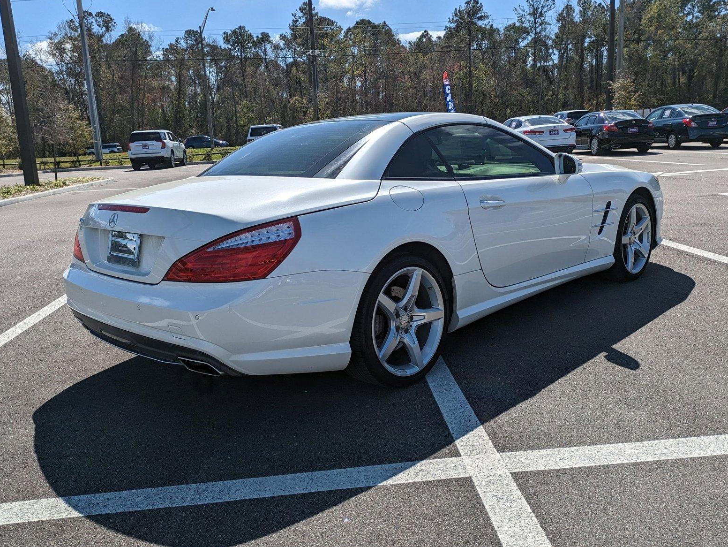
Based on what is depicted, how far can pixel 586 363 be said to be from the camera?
3.73 metres

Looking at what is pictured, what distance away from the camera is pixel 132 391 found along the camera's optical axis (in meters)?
3.56

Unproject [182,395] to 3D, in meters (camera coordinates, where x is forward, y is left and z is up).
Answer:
(3.50, 1.02, -0.68)

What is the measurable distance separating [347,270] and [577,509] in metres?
1.43

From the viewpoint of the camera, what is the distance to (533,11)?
2736 inches

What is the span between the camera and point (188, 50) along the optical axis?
234 ft

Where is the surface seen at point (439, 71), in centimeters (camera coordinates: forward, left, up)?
(5926, -717, 1916)

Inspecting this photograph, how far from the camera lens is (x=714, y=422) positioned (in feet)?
9.73

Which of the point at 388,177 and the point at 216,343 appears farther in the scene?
the point at 388,177

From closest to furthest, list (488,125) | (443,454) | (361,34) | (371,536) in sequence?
(371,536), (443,454), (488,125), (361,34)

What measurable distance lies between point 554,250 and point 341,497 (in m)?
2.63

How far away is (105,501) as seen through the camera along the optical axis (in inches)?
99.0

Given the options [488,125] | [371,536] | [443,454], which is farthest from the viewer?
[488,125]

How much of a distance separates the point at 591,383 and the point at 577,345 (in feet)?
1.92

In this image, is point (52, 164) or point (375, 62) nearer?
point (52, 164)

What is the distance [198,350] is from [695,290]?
164 inches

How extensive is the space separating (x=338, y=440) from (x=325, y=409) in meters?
0.34

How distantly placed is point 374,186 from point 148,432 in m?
1.70

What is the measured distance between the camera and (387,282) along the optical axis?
128 inches

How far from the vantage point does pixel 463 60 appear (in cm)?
6724

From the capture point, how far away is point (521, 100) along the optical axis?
66453mm

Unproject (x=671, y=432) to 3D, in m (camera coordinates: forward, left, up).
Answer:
(2.89, -1.42, -0.73)

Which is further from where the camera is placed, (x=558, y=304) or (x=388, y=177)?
(x=558, y=304)
